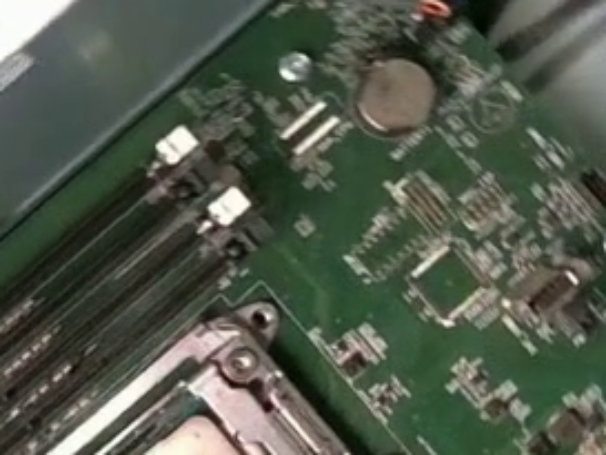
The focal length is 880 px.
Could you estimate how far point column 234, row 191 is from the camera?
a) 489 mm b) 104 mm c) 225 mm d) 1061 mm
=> c
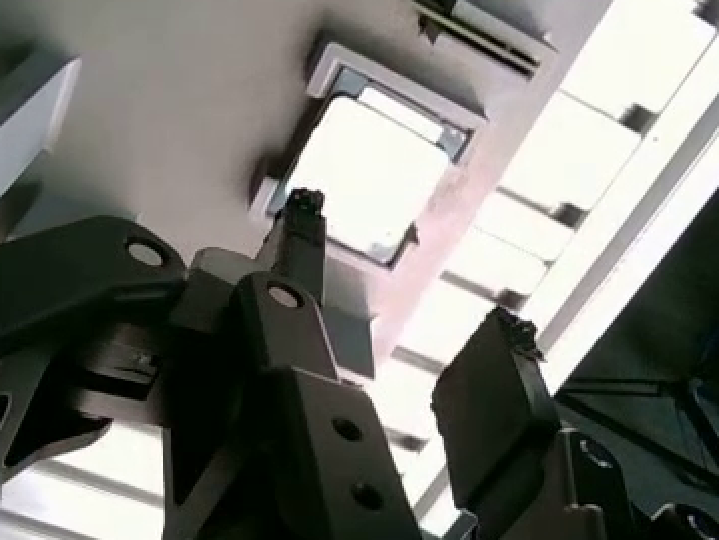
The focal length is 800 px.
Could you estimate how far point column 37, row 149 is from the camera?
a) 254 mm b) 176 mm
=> a
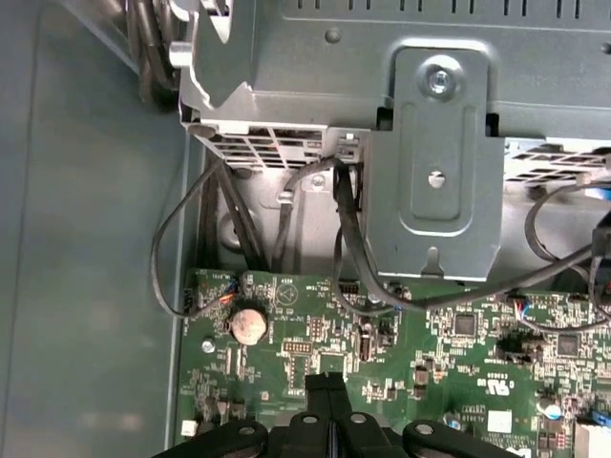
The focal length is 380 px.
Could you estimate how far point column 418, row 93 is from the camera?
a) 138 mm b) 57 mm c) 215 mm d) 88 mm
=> a
